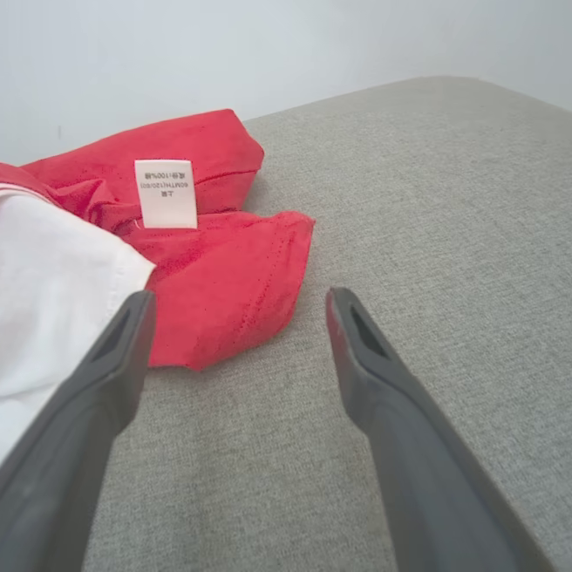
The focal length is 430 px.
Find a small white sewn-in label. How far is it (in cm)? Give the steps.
Pixel: (164, 176)
Edge pixels: (162, 159), (169, 228)
Span in pixels = √((169 - 162)² + (228 - 159)²) = 69 px
Physical span ≈ 3.5 cm
Depth = focal length × physical span / span in pixels = 430 × 3.5 / 69 = 21.8 cm
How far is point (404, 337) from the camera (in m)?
0.18
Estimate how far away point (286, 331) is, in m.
0.20
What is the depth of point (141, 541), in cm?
14.5
